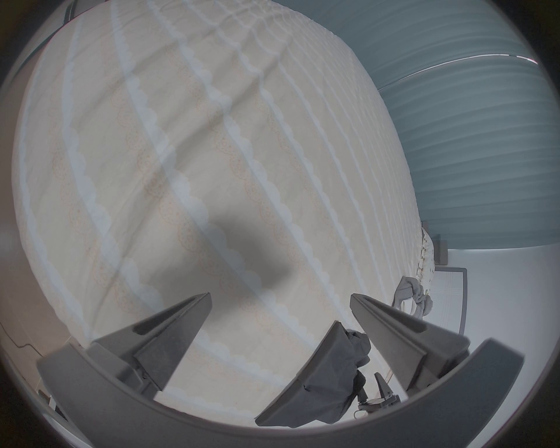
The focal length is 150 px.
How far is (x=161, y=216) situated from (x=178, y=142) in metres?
0.067

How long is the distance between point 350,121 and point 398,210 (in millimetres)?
401

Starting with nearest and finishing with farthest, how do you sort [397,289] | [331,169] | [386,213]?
[331,169]
[386,213]
[397,289]

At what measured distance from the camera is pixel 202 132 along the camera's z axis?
12.2 centimetres

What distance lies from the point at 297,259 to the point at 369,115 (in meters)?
0.578

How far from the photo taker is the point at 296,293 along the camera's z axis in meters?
0.180

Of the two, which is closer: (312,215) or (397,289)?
(312,215)

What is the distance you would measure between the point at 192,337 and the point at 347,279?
254mm

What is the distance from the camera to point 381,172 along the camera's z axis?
394 millimetres

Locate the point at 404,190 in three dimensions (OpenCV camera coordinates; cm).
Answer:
(60.9, -16.4, 60.2)

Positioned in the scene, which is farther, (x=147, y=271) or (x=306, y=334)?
(x=306, y=334)

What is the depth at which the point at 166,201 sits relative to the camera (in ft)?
0.350

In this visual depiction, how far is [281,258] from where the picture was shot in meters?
0.170

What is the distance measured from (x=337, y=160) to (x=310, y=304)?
23.8cm

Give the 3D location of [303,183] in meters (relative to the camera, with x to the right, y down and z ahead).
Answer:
(0.031, -0.053, 0.195)

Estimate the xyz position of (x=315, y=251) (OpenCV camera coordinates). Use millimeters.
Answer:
(49, 38, 202)

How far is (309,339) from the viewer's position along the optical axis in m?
0.193

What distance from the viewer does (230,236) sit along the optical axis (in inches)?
5.43

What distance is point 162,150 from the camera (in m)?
0.103

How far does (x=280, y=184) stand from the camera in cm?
17.4

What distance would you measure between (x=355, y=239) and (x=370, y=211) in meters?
0.099

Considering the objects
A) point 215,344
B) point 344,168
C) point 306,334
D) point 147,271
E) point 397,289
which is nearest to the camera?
point 147,271

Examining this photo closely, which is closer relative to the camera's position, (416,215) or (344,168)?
(344,168)
